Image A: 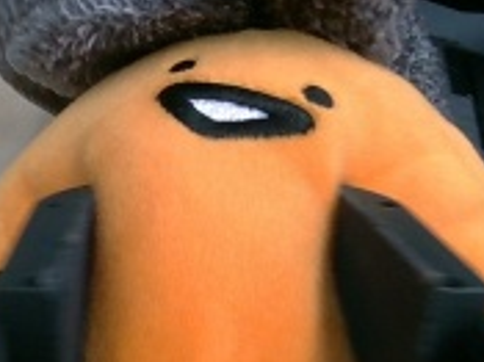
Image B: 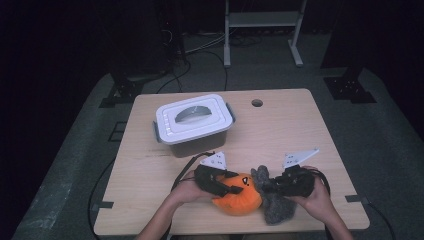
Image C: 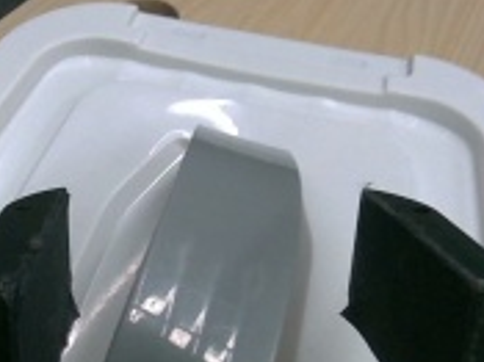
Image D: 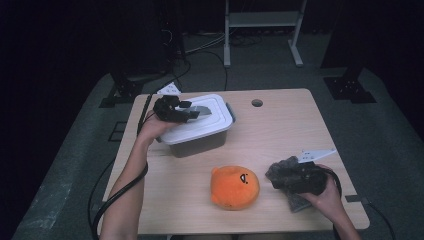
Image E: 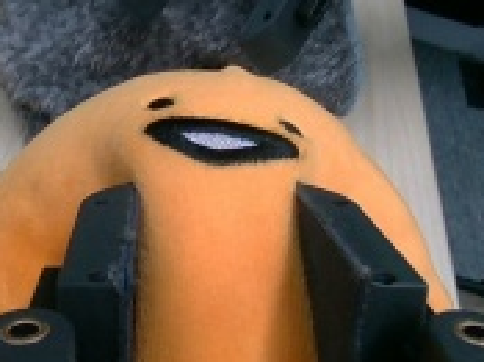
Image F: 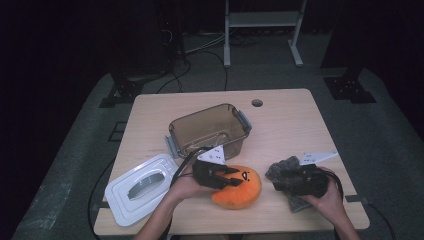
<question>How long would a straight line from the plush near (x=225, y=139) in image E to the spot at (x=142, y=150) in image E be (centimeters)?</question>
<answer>1.7</answer>
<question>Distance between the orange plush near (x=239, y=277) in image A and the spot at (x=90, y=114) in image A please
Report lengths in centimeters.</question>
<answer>4.1</answer>
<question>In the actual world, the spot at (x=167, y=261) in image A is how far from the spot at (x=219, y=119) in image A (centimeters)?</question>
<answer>2.5</answer>
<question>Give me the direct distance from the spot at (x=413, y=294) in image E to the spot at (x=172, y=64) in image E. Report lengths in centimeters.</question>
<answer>20.2</answer>
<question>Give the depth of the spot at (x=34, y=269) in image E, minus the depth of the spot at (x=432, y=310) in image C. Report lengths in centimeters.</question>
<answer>3.0</answer>
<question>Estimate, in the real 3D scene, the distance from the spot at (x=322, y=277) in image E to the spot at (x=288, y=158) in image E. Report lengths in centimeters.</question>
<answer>3.4</answer>
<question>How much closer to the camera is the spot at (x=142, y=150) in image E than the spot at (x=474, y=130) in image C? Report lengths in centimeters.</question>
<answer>6.5</answer>
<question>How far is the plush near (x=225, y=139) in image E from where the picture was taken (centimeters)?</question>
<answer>11.9</answer>
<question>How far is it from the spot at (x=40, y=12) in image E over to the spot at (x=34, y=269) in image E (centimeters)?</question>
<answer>18.9</answer>
